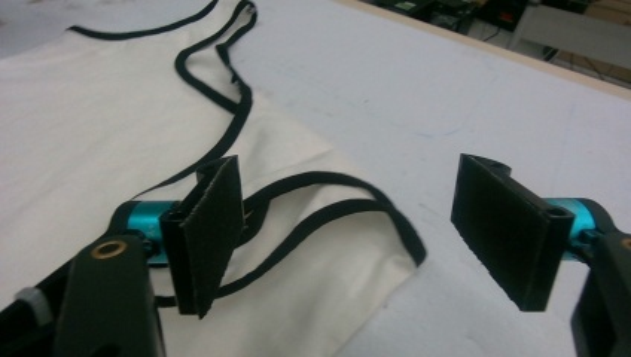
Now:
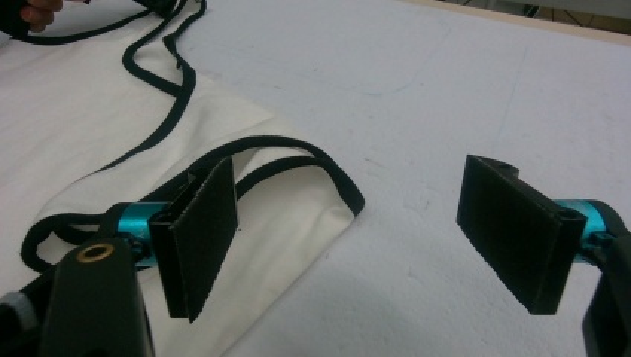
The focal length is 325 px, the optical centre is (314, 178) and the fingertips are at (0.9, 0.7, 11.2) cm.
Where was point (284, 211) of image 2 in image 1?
[348, 256]
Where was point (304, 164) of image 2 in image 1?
[368, 209]
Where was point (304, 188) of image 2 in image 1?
[367, 232]
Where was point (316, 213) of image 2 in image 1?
[377, 259]
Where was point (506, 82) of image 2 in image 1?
[554, 138]
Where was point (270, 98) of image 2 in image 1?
[325, 128]
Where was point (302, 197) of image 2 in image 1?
[365, 242]
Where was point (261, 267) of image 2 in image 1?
[324, 312]
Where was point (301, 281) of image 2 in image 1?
[362, 331]
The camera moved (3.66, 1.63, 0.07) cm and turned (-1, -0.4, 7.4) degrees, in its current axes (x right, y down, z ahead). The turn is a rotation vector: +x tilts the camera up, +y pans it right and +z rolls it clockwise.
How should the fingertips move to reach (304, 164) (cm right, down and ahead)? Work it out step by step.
In image 1: (368, 209)
Lens distortion: small
Corrected for the turn = (368, 209) rotated by (1, 0.4, -7.4) degrees = (373, 196)
Disparity in x = 373 - 304 = 69 px
Pixels from centre = 373 - 314 = 59 px
Depth = (focal length * move right - pixels from centre * move ahead) / disparity = (325 * 3.66 - 59 * 0.07) / 69 = (1189.5 - 4.13) / 69 = 1185.37 / 69 = 17.2 cm
Right of the camera = (x - centre x) * depth / focal length = (304 - 314) * 17.2 / 325 = -0.5 cm
Down from the camera = (y - centre y) * depth / focal length = (164 - 178) * 17.2 / 325 = -0.7 cm
Offset = (right, down, depth) - fingertips = (-0.5, -0.7, 17.2) - (0.9, 0.7, 11.2) = (-1.4, -1.4, 6.0) cm
If I closed now, would that point be between the fingertips? no
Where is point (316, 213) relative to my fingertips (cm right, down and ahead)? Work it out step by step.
In image 1: (377, 259)
Lens distortion: small
Corrected for the turn = (377, 259) rotated by (1, 0.4, -7.4) degrees = (389, 244)
Disparity in x = 389 - 316 = 73 px
Pixels from centre = 389 - 314 = 75 px
Depth = (focal length * move right - pixels from centre * move ahead) / disparity = (325 * 3.66 - 75 * 0.07) / 73 = (1189.5 - 5.25) / 73 = 1184.25 / 73 = 16.2 cm
Right of the camera = (x - centre x) * depth / focal length = (316 - 314) * 16.2 / 325 = 0.1 cm
Down from the camera = (y - centre y) * depth / focal length = (213 - 178) * 16.2 / 325 = 1.7 cm
Offset = (right, down, depth) - fingertips = (0.1, 1.7, 16.2) - (0.9, 0.7, 11.2) = (-0.8, 1.0, 5.0) cm
If I closed now, would that point be between the fingertips? no
